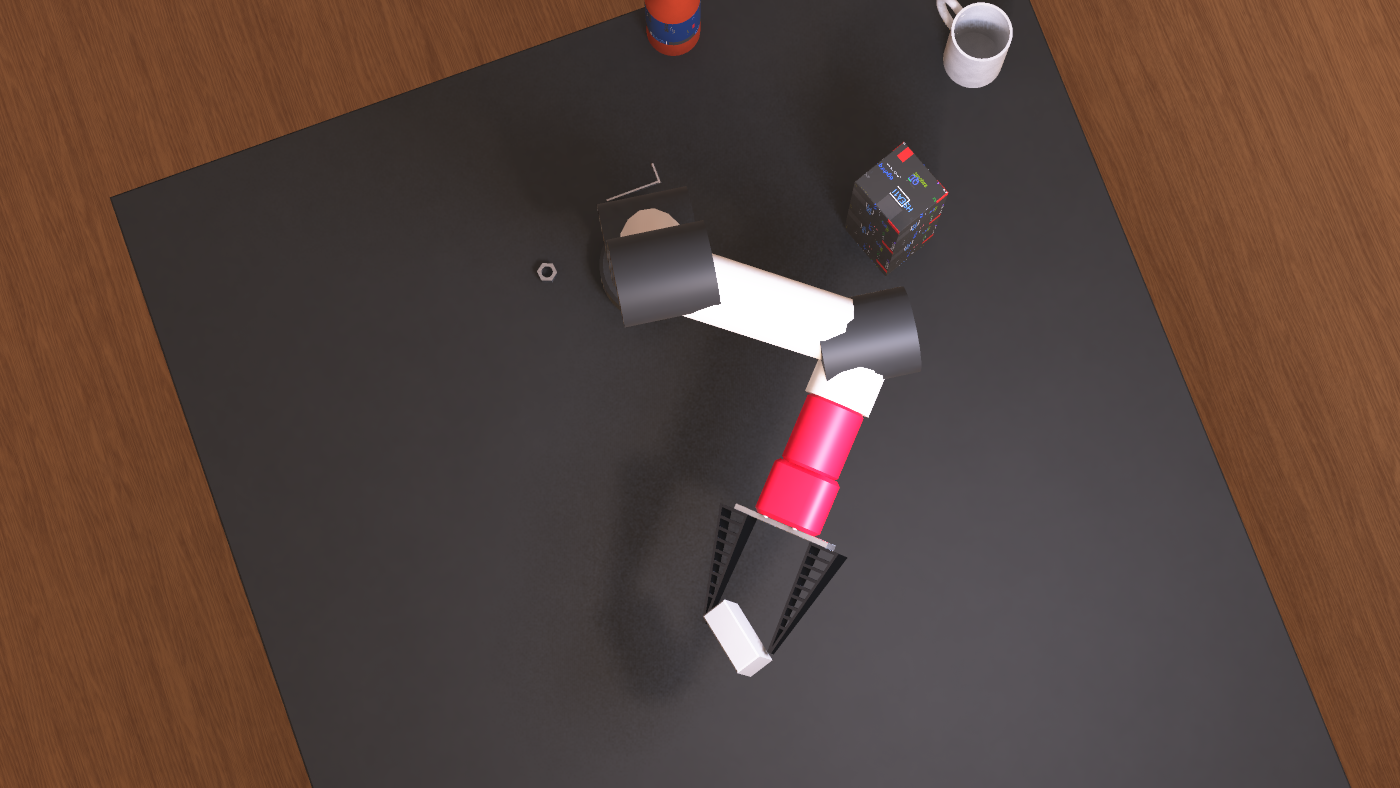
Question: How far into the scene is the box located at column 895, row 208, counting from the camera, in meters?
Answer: 2.76 m.

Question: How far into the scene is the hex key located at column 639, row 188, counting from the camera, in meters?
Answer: 2.98 m.

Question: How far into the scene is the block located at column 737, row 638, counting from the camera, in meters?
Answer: 2.64 m.

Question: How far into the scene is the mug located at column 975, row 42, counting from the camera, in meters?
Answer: 3.01 m.

